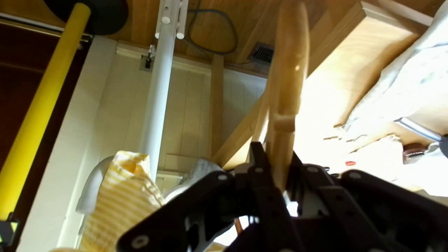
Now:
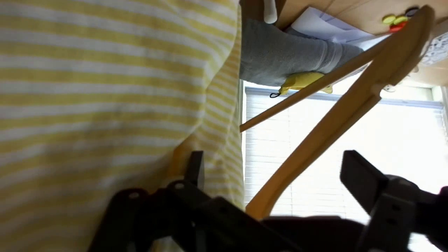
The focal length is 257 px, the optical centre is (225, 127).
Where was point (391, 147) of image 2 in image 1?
out of view
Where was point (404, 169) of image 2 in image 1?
out of view
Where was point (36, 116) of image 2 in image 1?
out of view
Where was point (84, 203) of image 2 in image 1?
out of view
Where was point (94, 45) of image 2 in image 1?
out of view
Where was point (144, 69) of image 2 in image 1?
out of view
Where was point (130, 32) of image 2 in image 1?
out of view
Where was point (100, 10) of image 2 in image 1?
out of view
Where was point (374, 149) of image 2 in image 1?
out of view
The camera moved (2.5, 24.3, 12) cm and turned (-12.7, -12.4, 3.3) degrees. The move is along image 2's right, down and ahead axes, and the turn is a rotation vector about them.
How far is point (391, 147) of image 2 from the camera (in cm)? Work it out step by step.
Match in image 1: out of view, so can't triangulate
Estimated depth: about 103.2 cm
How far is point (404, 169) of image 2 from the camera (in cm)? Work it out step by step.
Match in image 1: out of view, so can't triangulate
Estimated depth: about 101.6 cm
